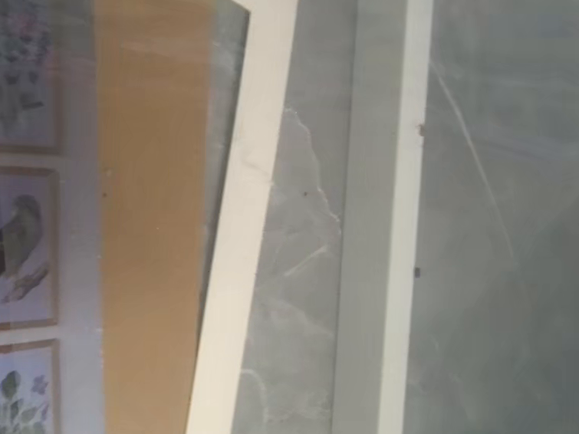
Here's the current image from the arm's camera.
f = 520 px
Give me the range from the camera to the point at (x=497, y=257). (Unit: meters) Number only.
0.385
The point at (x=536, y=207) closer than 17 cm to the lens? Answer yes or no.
no
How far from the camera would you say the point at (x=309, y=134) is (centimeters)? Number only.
25.1
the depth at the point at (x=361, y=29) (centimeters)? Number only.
27.9
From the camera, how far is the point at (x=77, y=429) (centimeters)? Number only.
15.8
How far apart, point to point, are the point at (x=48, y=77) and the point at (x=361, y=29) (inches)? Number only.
6.5
